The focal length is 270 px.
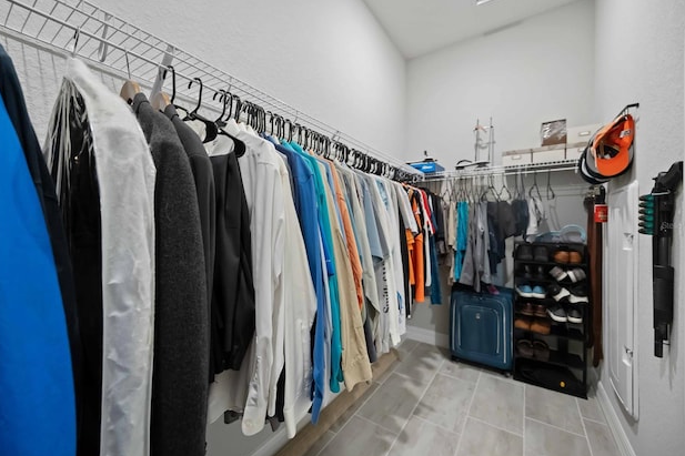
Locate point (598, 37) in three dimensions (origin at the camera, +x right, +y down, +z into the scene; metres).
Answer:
(1.99, -1.48, 2.02)

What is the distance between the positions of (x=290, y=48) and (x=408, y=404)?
243cm

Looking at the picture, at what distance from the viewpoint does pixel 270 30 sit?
4.84ft

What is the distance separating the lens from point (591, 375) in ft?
6.90

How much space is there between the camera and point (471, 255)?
2.20m

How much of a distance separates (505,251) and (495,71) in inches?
68.7

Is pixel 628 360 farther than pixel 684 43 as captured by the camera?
Yes

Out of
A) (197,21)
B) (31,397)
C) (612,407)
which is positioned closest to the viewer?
(31,397)

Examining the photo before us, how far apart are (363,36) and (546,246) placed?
2288 mm

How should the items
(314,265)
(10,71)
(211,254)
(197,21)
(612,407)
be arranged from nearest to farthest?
(10,71)
(211,254)
(314,265)
(197,21)
(612,407)

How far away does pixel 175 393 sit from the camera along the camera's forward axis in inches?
17.9

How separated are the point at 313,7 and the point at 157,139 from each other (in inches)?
71.0

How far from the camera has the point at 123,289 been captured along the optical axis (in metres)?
0.41

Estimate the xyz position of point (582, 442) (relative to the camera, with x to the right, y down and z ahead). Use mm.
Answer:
(1370, 1223, 1516)

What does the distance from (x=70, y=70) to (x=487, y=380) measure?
2.77 metres

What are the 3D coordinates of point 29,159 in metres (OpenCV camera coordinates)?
(-0.45, -0.10, 0.39)

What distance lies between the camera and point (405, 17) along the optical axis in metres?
2.41

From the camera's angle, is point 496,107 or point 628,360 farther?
point 496,107

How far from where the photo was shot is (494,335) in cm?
221

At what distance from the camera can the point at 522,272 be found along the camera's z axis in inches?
84.4

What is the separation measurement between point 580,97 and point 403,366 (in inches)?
109

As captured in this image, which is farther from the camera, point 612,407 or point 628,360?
point 612,407

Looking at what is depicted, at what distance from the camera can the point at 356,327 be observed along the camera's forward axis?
3.03 ft
